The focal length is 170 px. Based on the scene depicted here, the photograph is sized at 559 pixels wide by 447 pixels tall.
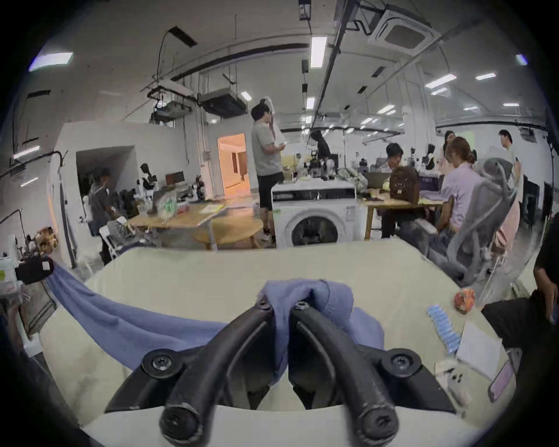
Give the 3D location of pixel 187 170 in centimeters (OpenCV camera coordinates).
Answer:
(-334.1, -194.7, 520.8)

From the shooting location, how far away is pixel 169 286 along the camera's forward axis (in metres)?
0.60

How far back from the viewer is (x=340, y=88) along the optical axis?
5827mm

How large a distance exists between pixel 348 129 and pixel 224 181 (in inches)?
236.31

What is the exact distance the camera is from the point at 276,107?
6.32 m

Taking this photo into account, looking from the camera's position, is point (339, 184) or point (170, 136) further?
point (170, 136)

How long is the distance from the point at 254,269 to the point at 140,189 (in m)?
3.53

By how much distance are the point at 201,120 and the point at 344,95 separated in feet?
21.54

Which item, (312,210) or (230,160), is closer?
(312,210)

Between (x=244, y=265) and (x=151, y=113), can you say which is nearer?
(x=244, y=265)

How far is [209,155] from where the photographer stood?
5.55 m

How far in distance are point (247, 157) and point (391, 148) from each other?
5.08 meters

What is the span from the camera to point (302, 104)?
6301 mm

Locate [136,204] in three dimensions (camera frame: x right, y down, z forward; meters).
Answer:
(-3.888, -0.519, 3.378)

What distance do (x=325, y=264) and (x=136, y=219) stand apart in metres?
1.61

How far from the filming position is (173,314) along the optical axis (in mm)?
456

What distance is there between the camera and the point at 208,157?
18.084 ft

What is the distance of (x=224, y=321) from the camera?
1.468 feet

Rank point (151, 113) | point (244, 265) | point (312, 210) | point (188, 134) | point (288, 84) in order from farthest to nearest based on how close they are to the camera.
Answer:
point (288, 84), point (188, 134), point (151, 113), point (312, 210), point (244, 265)

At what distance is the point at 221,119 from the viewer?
514.3 centimetres

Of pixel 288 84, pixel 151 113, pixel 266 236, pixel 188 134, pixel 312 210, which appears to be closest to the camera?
pixel 312 210

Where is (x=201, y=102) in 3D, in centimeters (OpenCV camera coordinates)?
(-233.9, -361.2, 370.3)

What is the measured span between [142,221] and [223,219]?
997 millimetres
